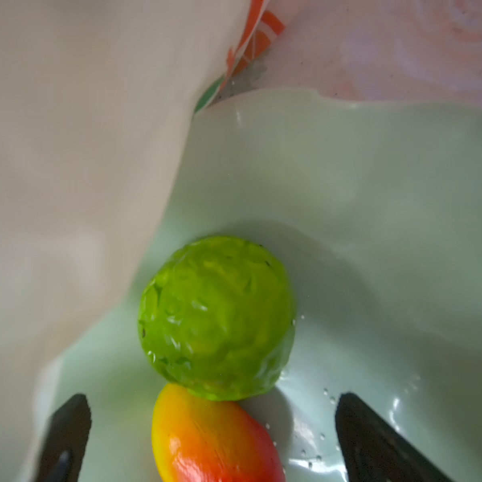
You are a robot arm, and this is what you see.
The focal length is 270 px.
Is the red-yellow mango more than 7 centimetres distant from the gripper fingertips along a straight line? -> No.
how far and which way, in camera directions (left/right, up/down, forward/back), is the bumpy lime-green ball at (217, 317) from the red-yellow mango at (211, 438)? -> Right by 0.2 centimetres, then up by 6.0 centimetres, then back by 3.2 centimetres.
